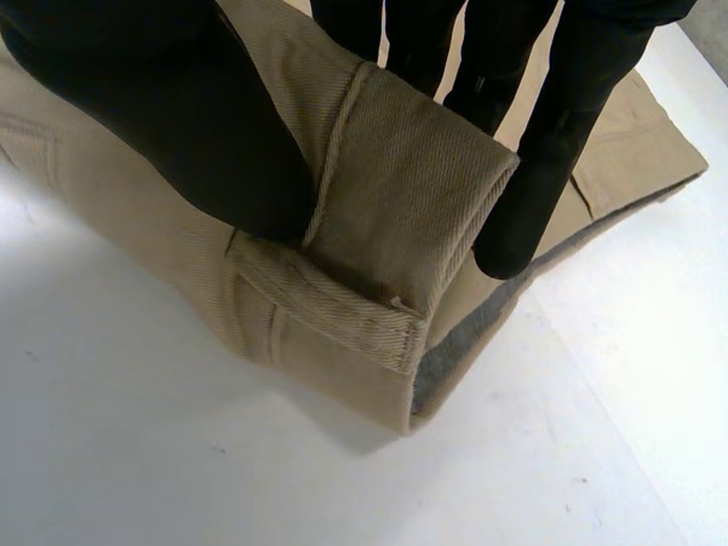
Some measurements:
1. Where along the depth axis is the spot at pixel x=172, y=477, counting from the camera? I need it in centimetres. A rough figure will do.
It's about 11 centimetres away.
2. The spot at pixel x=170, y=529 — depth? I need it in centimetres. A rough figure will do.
About 11 centimetres from the camera.
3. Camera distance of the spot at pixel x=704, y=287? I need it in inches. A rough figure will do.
Close to 11 inches.
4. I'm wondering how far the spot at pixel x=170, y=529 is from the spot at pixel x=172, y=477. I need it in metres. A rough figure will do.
Around 0.01 metres.
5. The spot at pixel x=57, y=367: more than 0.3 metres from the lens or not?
No
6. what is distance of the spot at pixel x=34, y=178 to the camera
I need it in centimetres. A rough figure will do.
12 centimetres, roughly.
